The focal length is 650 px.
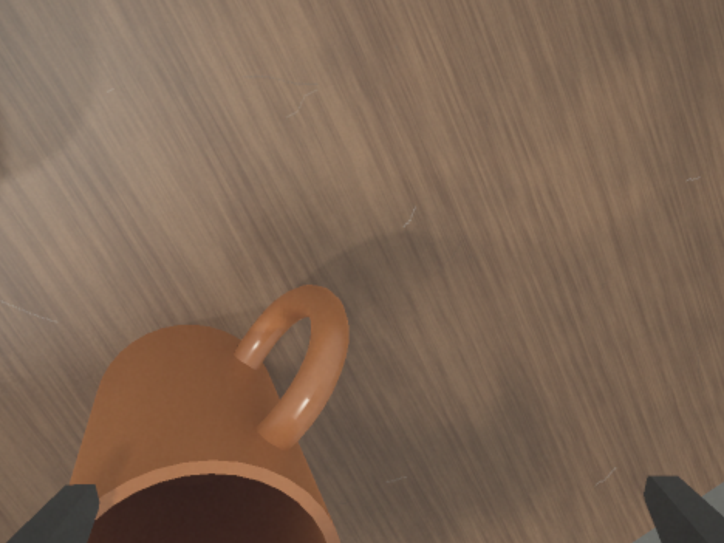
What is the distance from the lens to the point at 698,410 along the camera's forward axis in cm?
31.2

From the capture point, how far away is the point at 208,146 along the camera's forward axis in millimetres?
229

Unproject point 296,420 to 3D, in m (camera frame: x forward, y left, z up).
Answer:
(0.153, 0.016, -0.035)

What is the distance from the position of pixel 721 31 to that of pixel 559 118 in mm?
81

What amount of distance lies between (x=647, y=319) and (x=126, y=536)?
0.231m

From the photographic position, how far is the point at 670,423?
30.9 cm

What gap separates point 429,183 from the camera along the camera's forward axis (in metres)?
0.254

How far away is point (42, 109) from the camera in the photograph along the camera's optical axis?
0.700 ft

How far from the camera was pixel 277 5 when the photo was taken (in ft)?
0.747

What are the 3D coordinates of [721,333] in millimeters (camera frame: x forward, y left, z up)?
(307, -169, -29)

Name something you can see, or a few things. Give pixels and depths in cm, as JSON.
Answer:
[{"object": "mug", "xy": [208, 536], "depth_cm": 21.2}]

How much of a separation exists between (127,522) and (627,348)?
219 mm

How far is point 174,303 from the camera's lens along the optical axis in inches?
9.28

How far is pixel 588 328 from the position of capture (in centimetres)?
28.7
